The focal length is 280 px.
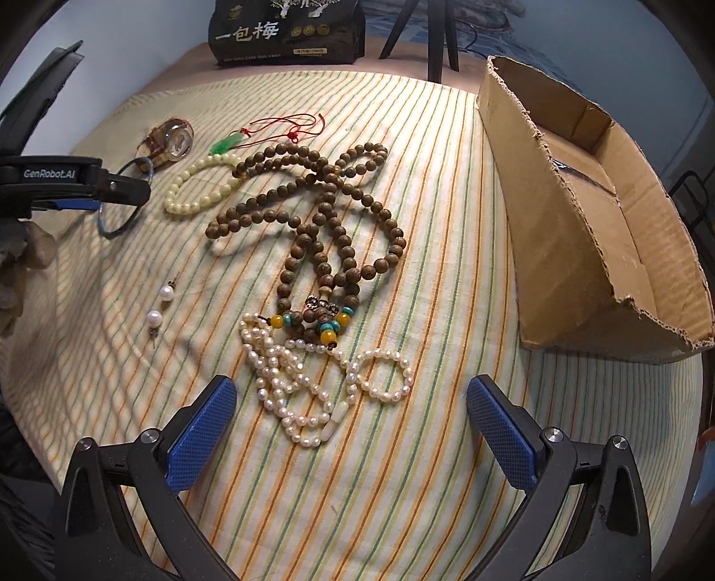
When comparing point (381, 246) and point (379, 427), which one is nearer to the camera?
point (379, 427)

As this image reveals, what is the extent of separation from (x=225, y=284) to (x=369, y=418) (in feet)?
0.309

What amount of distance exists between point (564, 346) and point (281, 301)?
132 millimetres

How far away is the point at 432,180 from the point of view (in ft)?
0.518

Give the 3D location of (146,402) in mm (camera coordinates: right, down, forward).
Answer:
(-104, 53, 104)

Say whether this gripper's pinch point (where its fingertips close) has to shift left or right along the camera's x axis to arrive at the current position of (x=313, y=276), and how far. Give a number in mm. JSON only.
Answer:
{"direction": "left", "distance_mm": 19}

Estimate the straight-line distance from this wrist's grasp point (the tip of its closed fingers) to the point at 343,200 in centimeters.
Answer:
9.4

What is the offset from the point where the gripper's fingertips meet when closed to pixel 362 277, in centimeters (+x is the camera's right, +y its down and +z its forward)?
(0.4, -4.6, 0.0)

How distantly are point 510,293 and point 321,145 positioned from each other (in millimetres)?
154

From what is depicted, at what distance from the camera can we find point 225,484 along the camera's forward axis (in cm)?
9.1

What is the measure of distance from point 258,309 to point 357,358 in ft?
0.169

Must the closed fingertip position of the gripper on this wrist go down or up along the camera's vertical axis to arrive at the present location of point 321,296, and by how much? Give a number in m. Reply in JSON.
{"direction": "up", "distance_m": 0.037}

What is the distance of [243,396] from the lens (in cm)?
10.8

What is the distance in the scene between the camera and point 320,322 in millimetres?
111

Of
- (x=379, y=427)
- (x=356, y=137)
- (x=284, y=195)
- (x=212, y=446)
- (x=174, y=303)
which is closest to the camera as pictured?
(x=212, y=446)

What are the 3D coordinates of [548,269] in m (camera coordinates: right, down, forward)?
(0.082, -0.011, 0.093)

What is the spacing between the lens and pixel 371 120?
18.9 centimetres

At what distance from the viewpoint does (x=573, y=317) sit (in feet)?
0.255

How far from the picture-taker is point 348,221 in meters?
0.144

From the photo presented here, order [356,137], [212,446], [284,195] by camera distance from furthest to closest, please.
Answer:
1. [356,137]
2. [284,195]
3. [212,446]

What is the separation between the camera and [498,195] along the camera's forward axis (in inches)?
6.09

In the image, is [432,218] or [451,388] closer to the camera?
[451,388]

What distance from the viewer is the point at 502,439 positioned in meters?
0.074

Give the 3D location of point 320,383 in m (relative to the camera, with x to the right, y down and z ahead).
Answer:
(-0.013, 0.036, 0.112)

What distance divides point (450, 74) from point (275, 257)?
0.365 metres

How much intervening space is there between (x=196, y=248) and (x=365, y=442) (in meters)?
0.134

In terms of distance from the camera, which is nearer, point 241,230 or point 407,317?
point 407,317
